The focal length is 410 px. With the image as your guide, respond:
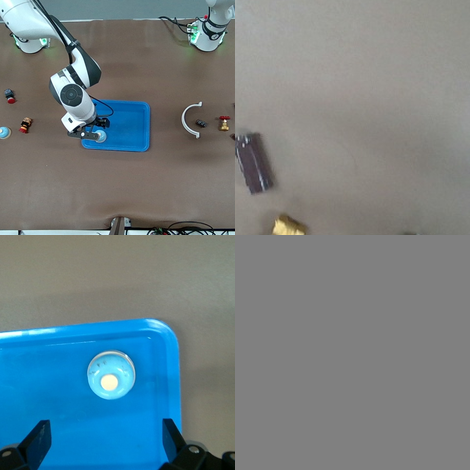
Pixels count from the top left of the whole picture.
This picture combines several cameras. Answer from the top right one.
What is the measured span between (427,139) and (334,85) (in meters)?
0.118

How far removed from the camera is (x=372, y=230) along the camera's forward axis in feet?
1.526

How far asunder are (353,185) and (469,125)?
0.143 m

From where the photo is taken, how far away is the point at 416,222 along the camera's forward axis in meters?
0.470

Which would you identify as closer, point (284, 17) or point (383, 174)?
point (284, 17)

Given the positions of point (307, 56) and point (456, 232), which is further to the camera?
point (456, 232)

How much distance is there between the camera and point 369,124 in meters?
0.450

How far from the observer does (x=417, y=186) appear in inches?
18.27

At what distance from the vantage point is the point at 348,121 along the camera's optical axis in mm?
447

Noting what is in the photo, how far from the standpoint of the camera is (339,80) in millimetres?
441

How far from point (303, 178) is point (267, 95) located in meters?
0.100

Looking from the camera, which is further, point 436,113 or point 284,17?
point 436,113

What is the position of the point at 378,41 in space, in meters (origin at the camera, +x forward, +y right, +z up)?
(0.440, 0.027, 0.078)

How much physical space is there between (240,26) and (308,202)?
20.4cm

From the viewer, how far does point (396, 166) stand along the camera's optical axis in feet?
1.505

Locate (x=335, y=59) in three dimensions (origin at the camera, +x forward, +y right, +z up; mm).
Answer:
(438, -19, 60)

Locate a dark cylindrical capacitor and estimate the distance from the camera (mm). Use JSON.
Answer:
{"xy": [251, 162], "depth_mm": 419}

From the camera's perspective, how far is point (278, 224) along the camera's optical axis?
1.415 feet
